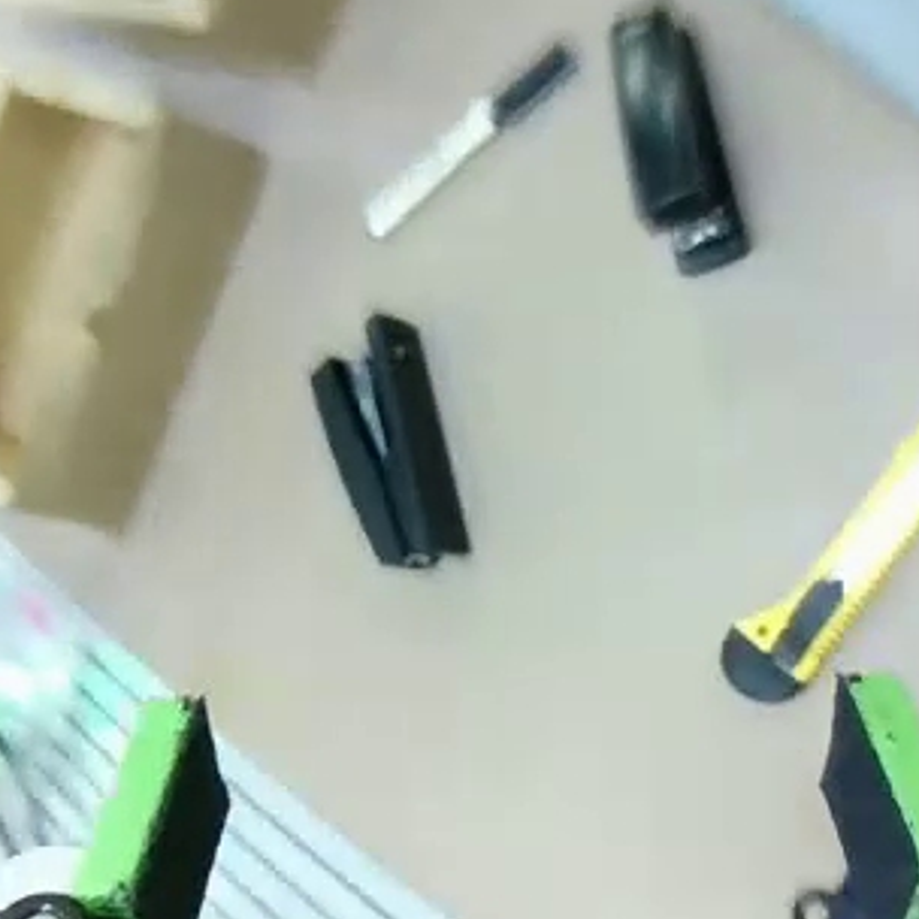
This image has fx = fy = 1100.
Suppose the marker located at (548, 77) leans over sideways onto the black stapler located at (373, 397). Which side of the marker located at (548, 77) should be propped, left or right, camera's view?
left
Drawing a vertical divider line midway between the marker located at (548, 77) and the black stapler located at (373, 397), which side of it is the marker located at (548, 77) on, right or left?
right
